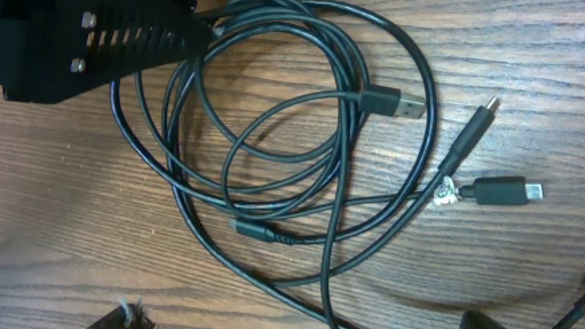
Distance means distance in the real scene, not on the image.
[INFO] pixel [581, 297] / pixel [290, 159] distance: 15.2 cm.
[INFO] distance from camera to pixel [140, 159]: 29.1 cm.
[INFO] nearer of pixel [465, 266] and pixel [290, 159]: Pixel [465, 266].
